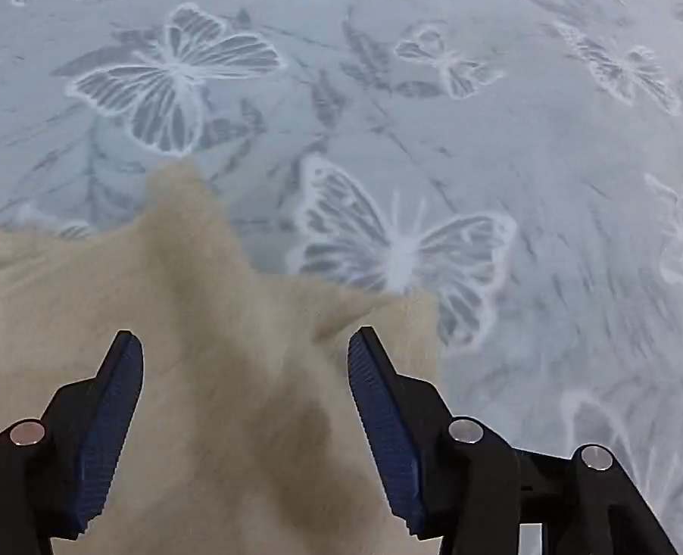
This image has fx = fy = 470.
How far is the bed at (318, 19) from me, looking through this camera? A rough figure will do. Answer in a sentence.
It's roughly 290 millimeters from the lens.
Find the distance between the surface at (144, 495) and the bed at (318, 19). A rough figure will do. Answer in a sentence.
The distance is about 302 millimeters.
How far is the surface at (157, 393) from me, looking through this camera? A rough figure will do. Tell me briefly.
172 millimeters from the camera.
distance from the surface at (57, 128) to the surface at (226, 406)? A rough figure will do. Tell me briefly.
roughly 201 millimeters
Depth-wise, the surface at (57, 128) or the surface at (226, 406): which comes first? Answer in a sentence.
The closer one is the surface at (226, 406).
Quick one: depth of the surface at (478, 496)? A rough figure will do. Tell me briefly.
68 millimeters from the camera.
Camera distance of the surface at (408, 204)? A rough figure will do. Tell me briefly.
Approximately 235 millimeters.
